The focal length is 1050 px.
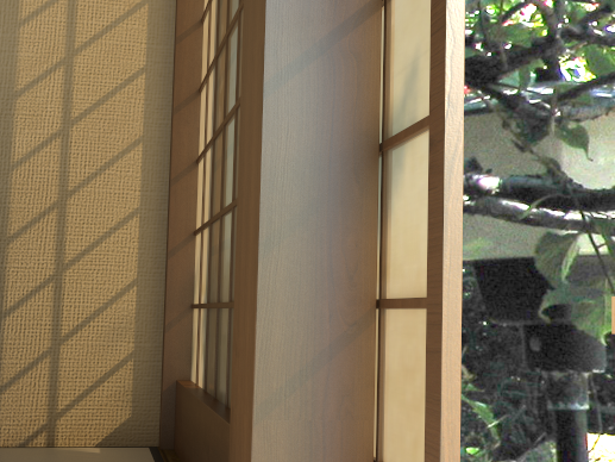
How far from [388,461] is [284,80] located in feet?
1.99

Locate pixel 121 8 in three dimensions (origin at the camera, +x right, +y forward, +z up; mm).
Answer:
(-655, 3723, 784)

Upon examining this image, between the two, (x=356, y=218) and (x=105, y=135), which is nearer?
(x=356, y=218)

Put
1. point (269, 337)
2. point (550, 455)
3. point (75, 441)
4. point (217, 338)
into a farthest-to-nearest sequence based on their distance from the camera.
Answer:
point (550, 455), point (75, 441), point (217, 338), point (269, 337)

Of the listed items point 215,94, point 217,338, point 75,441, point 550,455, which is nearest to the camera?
point 217,338

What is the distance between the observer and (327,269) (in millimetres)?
1638

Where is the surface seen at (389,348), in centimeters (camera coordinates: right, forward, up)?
(13, 162, -18)

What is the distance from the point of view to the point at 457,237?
135 cm

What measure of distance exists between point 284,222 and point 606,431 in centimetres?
645

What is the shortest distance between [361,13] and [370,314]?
18.9 inches

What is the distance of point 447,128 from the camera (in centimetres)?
136

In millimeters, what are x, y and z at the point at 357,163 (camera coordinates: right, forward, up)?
(79, 1659, 106)

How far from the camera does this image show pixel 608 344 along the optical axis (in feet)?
24.8

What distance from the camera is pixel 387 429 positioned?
1613 millimetres

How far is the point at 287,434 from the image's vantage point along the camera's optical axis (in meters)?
1.61

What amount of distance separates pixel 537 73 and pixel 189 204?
16.4 ft

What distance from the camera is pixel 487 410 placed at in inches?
314

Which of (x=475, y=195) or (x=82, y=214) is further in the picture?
(x=475, y=195)

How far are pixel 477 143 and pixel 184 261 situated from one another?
494 centimetres

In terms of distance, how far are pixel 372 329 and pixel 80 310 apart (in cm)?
217

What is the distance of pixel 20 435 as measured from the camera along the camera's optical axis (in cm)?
355

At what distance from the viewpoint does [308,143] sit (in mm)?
1645

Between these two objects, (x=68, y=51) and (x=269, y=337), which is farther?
(x=68, y=51)
